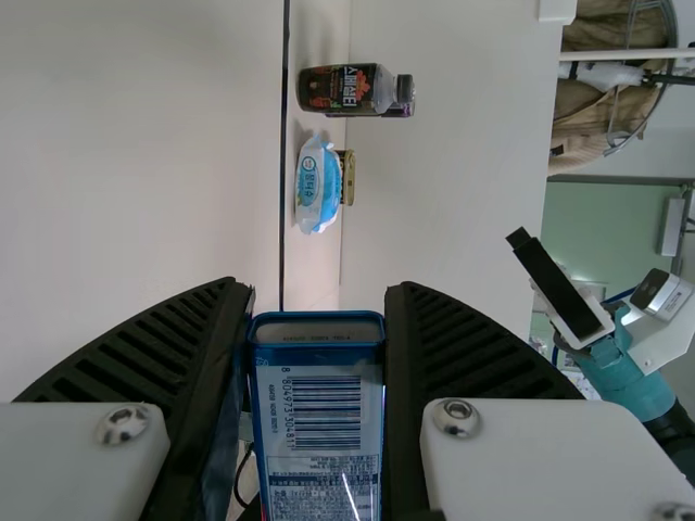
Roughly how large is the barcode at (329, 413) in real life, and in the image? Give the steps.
True size ≈ 1.8 cm
Opposite edges: (293, 413), (361, 413)
Size in the image = 361 - 293 = 68 px
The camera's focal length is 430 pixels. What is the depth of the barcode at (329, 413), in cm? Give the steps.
Distance = focal length · true size / size in the image = 430 · 1.8 / 68 = 11.4 cm
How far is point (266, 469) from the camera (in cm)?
11.8
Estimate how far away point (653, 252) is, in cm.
240.2
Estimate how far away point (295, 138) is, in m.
0.632
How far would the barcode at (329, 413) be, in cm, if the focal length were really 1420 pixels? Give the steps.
Distance = focal length · true size / size in the image = 1420 · 1.8 / 68 = 37.6 cm
